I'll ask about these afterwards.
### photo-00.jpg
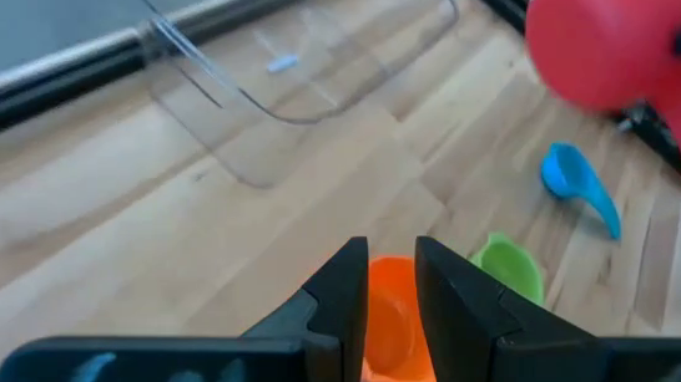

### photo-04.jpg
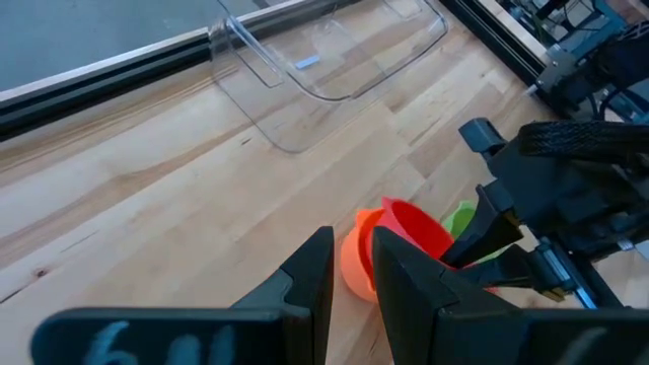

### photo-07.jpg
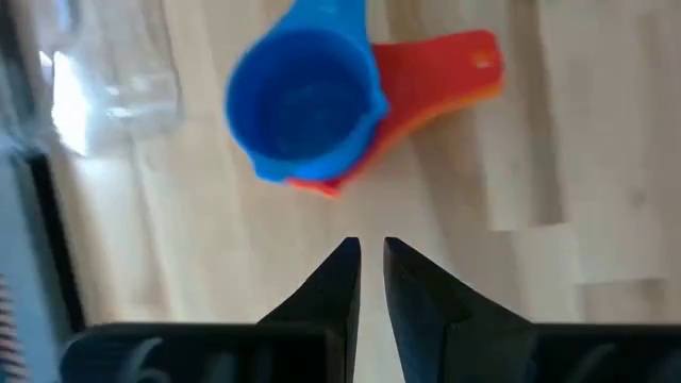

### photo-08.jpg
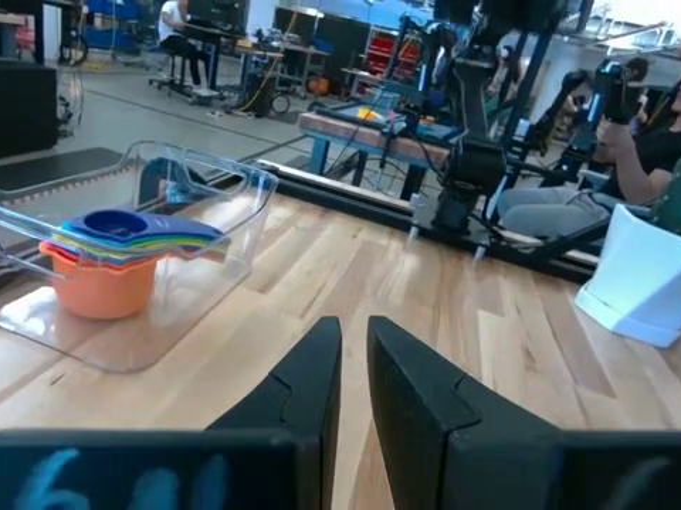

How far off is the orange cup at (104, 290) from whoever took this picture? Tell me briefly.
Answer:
It's 351 mm away.
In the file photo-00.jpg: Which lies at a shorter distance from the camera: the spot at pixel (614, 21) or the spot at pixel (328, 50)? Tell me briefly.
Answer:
The spot at pixel (614, 21) is nearer.
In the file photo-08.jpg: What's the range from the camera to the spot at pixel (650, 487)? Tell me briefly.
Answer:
Around 38 mm.
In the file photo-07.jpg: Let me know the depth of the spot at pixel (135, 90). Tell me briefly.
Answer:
The depth is 283 mm.
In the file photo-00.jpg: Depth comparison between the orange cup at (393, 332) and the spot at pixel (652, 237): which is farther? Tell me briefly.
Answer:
The spot at pixel (652, 237), I'd say.
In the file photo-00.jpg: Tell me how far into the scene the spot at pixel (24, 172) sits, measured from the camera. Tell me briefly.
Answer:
Maybe 284 mm.
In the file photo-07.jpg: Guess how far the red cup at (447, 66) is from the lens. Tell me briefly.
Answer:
Its depth is about 173 mm.
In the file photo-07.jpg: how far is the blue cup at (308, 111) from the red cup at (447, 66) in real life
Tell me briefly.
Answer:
It comes to 78 mm.
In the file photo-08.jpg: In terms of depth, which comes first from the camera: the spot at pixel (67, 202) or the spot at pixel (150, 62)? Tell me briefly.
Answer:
Pretty sure it's the spot at pixel (67, 202).
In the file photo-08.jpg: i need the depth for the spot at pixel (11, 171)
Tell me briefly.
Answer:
I'd say 2665 mm.
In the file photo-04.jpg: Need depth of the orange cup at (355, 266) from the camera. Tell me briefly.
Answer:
285 mm from the camera.
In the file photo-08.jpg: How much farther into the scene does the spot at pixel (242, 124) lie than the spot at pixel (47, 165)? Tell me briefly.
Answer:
Looks like 2295 mm.
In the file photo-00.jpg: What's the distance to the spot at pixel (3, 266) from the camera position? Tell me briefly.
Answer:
Approximately 255 mm.
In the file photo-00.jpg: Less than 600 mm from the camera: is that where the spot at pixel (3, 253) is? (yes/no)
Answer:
Yes
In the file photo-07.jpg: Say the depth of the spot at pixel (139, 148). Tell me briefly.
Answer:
It's about 288 mm away.
